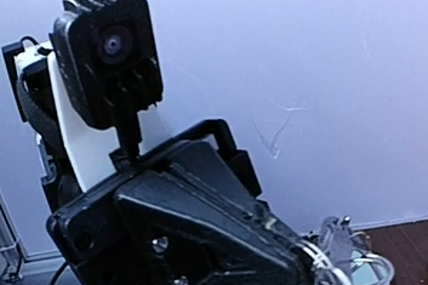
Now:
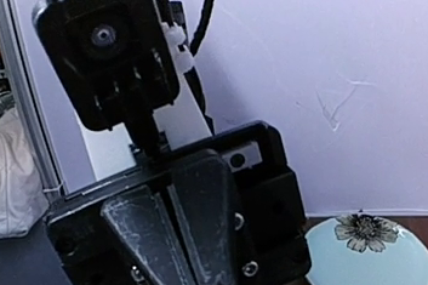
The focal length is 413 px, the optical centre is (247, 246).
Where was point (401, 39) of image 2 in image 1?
[330, 61]
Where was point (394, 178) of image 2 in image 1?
[339, 196]
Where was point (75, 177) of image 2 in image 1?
[30, 235]
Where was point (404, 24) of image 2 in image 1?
[330, 47]
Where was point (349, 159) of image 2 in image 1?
[293, 184]
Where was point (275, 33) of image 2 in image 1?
[208, 70]
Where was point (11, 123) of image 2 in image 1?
out of view
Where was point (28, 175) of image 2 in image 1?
out of view
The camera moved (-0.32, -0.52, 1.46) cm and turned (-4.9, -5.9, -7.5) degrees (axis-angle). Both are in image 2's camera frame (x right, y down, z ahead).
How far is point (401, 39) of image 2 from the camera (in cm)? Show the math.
Match in image 1: (330, 61)
Lens distortion: too large to triangulate
Depth by eye ≈ 54.5 cm
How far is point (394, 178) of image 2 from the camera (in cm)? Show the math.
Match in image 1: (339, 196)
Lens distortion: too large to triangulate
Depth by eye ≈ 70.5 cm
